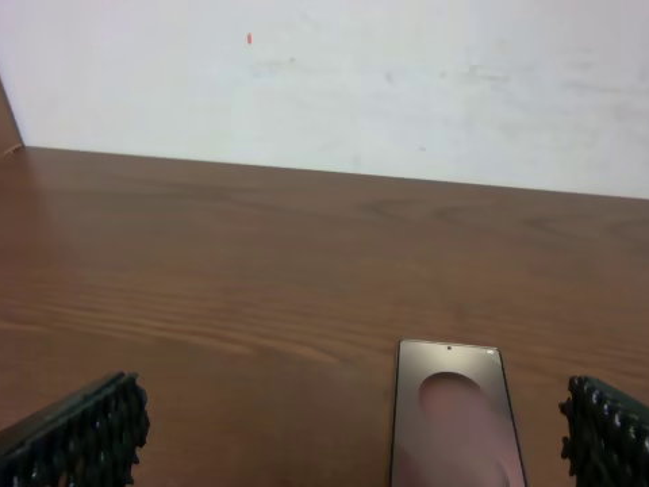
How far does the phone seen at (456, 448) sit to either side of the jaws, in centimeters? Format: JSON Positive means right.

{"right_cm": 5.6}

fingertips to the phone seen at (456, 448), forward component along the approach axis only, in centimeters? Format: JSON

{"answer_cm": 11.3}

